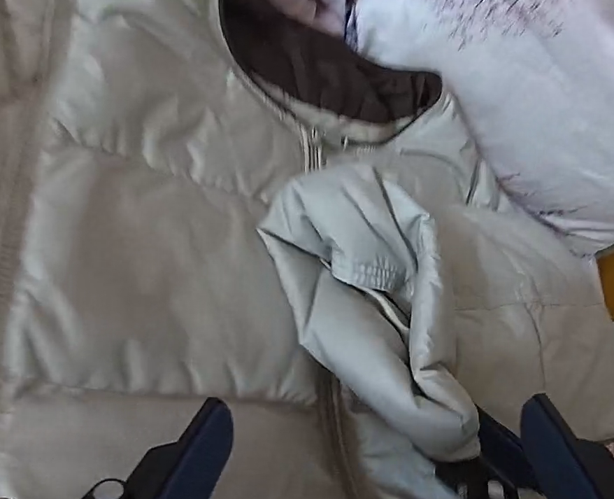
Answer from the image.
(1) Estimate the camera's range to the point at (200, 26). [m] Roughly is fine.
Solution: ~0.20 meters.
(2) Estimate the camera's range to the point at (529, 24). [m] Roughly is fine.
Solution: ~0.28 meters.
(3) Estimate the camera's range to the point at (111, 56). [m] Roughly is fine.
Solution: ~0.17 meters.
(4) Estimate the camera's range to the point at (359, 248). [m] Roughly is fine.
Solution: ~0.17 meters.
(5) Estimate the camera's range to the point at (62, 83). [m] Roughly is fine.
Solution: ~0.15 meters.
(6) Estimate the camera's range to the point at (371, 131). [m] Roughly is fine.
Solution: ~0.28 meters.
(7) What is the distance between the camera and the point at (378, 36), in m? Roughly is fine.
Solution: ~0.31 meters.
